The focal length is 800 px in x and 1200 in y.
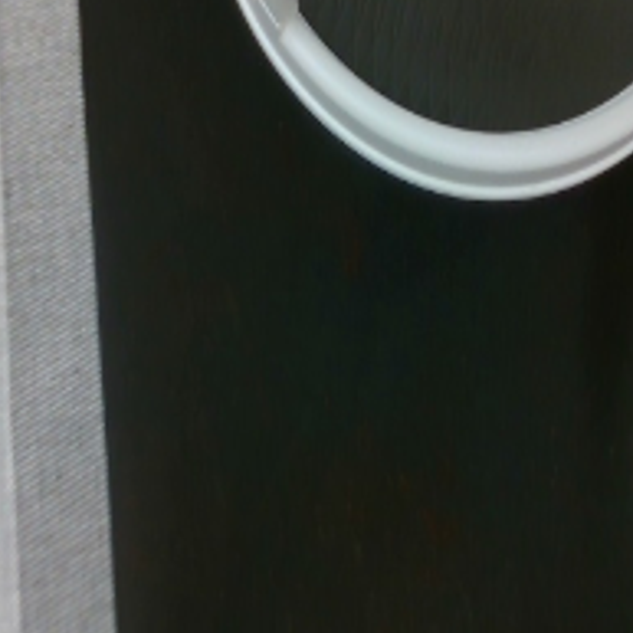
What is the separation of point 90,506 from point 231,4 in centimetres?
18.1

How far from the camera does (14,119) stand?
1.335ft

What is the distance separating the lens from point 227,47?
41.4cm

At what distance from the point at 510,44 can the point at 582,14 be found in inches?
1.54

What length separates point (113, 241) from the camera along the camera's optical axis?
0.398 meters

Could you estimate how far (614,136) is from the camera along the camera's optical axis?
39.7 centimetres

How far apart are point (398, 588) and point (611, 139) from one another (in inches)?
7.10

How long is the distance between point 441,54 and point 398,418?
12.3cm

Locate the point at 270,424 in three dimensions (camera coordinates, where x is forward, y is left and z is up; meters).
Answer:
(0.385, 0.022, -0.035)

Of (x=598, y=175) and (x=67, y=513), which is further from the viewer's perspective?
(x=598, y=175)

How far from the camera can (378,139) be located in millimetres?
392

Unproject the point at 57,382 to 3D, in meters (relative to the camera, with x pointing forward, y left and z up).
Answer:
(0.387, 0.122, -0.021)

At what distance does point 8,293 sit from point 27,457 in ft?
0.177

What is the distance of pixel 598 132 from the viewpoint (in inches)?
15.60

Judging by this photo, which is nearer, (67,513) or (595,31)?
(67,513)

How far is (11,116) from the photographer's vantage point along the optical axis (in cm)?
40.7

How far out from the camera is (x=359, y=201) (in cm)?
40.3

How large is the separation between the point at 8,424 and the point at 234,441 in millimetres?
104

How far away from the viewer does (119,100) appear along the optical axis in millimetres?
409

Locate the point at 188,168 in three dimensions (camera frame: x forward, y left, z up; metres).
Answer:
(0.404, 0.063, 0.049)
